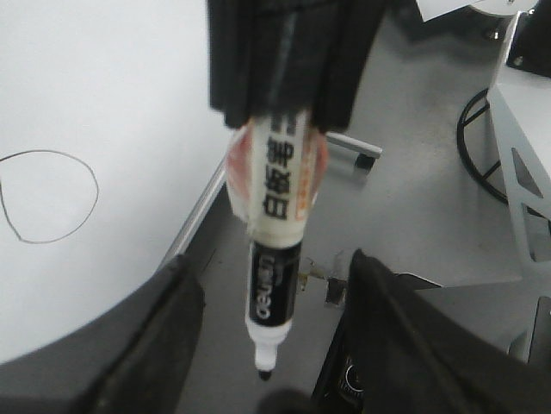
From the viewpoint of this photo, pixel [403, 255] is 1191 mm away.
In this photo, of pixel [442, 34] and pixel [311, 91], the more distant one is pixel [442, 34].
In the real scene, pixel [7, 115] and pixel [442, 34] are separated by 1674 mm, point to point.
The camera sees pixel [7, 115] at a depth of 310 mm.
The distance from pixel [308, 352] to pixel [535, 277] is 643 mm.
In camera coordinates, pixel [535, 277] has a depth of 481 mm.
Out of pixel [308, 352] and pixel [163, 285], closest to the camera is pixel [163, 285].
